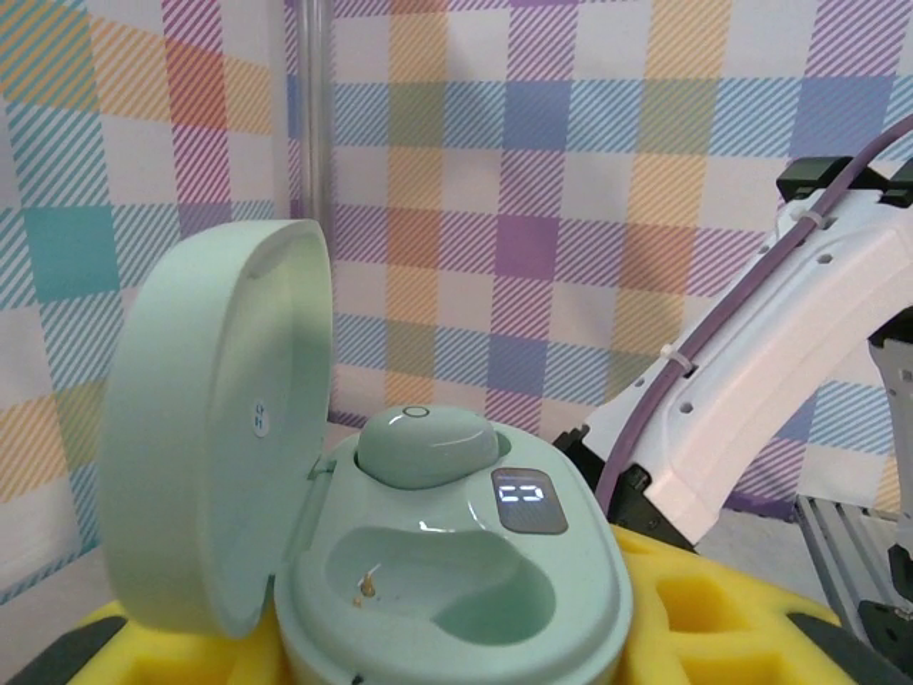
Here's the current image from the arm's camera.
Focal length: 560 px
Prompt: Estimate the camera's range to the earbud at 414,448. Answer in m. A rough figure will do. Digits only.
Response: 0.08

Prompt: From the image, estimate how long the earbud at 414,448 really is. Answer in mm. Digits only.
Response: 22

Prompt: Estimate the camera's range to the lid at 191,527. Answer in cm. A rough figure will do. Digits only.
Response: 5

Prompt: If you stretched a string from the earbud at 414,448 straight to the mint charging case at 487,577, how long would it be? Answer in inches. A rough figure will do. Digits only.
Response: 1

